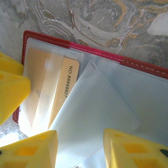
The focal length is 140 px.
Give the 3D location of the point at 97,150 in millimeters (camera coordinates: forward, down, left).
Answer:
(106, 52, -11)

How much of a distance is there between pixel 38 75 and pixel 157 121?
10.6 centimetres

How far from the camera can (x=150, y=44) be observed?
8.4 centimetres

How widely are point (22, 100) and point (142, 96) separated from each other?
0.09m

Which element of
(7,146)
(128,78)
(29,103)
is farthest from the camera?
(29,103)

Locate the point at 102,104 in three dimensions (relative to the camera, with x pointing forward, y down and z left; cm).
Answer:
(9.8, 1.5, -1.3)

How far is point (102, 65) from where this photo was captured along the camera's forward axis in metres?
0.10

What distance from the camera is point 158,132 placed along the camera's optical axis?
0.09 m

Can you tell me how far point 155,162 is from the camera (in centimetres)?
5.9

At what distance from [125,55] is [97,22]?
3.2cm

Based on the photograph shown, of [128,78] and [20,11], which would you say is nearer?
[128,78]

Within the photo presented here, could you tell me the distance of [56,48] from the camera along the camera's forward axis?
0.12 metres

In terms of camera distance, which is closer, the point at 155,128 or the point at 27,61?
the point at 155,128

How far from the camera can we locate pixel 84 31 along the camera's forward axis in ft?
0.34

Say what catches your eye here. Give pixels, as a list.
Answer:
- loose clear plastic sleeve (96,105)

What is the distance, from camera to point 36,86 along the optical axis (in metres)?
0.13

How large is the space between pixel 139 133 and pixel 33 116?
10.5 cm

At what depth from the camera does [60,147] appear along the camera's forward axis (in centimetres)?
12.2
